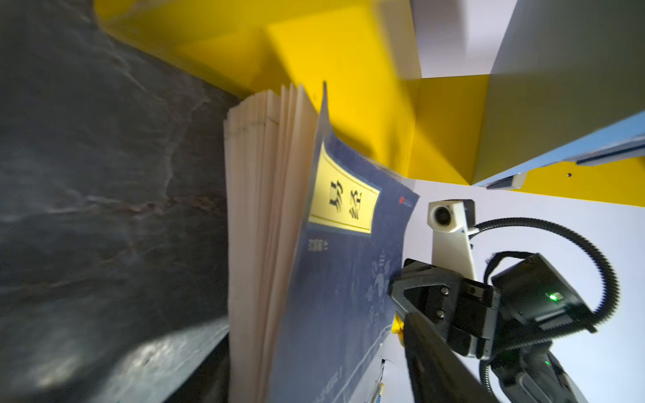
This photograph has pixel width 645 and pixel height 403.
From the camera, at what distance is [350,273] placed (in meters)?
0.13

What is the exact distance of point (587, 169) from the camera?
37.2cm

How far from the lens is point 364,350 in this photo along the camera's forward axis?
0.16 metres

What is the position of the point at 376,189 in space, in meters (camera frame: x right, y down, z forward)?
(0.034, -0.005, 0.152)

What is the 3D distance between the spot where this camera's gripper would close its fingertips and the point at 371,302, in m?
0.08

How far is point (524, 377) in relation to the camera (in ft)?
0.82

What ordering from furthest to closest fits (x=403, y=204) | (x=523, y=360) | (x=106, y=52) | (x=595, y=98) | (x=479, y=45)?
1. (x=479, y=45)
2. (x=523, y=360)
3. (x=403, y=204)
4. (x=595, y=98)
5. (x=106, y=52)

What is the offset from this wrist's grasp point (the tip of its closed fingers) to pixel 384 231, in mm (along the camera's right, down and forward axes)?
(47, -26, 89)

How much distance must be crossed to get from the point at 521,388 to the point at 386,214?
25.7 centimetres

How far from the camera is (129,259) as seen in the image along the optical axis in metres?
0.07

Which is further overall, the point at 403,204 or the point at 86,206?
the point at 403,204

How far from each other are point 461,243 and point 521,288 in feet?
0.27

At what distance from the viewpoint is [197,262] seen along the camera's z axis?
95 millimetres

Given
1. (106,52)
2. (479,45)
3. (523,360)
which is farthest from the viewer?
(479,45)

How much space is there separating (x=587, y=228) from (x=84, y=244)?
98.4 centimetres

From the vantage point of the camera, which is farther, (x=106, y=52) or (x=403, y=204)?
(x=403, y=204)

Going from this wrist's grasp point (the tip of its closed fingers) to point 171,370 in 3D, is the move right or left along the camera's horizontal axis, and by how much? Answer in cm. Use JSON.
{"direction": "left", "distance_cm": 6.2}

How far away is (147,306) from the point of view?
0.265ft

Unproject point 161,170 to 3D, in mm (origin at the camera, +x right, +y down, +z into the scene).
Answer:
(-57, -9, 78)

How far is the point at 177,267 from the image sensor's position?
0.09 metres

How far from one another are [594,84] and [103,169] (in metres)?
0.17

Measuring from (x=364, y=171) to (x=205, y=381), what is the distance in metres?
0.11

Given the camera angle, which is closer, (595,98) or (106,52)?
(106,52)

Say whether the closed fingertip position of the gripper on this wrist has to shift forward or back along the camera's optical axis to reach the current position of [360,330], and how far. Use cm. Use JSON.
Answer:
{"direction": "forward", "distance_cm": 5.4}

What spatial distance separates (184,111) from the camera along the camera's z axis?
0.269 feet

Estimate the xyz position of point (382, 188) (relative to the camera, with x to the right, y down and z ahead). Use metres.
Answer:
(0.040, -0.006, 0.163)
